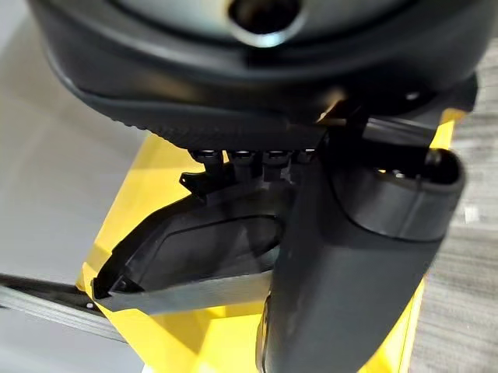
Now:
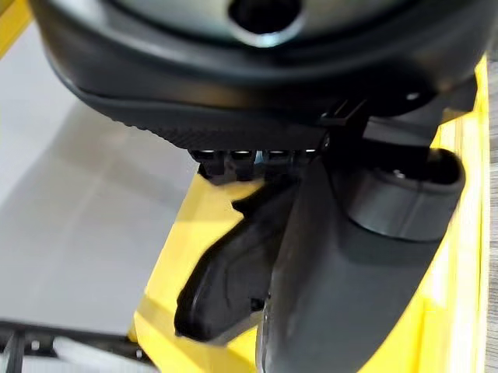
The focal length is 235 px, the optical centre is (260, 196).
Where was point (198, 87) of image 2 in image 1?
on the gripper
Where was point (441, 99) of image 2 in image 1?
on the gripper
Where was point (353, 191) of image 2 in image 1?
on the gripper
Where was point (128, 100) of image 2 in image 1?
on the gripper
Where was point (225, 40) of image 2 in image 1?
on the gripper
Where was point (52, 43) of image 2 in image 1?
on the gripper
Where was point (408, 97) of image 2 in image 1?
on the gripper
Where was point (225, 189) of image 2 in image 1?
hidden
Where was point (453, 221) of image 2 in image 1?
hidden
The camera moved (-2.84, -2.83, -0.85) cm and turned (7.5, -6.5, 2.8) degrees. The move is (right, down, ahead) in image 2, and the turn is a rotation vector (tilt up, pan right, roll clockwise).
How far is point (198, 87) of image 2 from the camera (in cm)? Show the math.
Match in image 1: it moves with the camera, so can't triangulate
Estimated depth ~ 5.2 cm
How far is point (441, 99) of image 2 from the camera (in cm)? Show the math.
Match in image 1: it moves with the camera, so can't triangulate
Estimated depth ~ 5.1 cm
